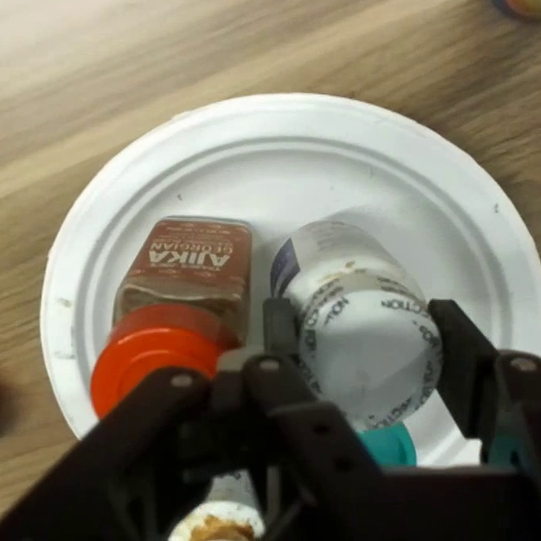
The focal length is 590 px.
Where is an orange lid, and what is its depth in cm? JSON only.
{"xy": [169, 335], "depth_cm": 16.4}
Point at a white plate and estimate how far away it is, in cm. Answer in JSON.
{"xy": [275, 162], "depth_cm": 24.1}
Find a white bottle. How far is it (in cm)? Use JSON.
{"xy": [368, 331], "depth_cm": 15.1}
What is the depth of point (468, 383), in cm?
13.7
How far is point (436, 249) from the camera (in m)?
0.26
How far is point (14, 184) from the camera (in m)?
0.25
